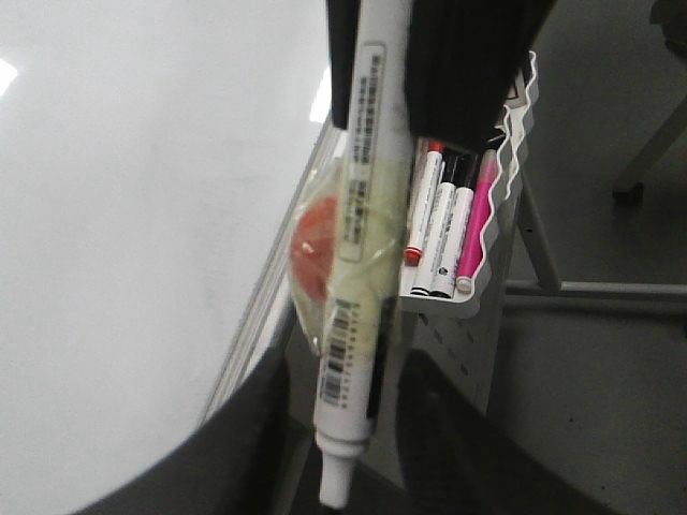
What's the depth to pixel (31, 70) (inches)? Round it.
Roughly 10 in

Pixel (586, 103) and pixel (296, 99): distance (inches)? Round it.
Roughly 48 in

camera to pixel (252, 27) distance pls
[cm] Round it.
Roughly 31 cm

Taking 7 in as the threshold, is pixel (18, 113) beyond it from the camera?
Yes

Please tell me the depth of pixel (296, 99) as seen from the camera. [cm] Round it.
Roughly 30 cm

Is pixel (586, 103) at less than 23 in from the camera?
No

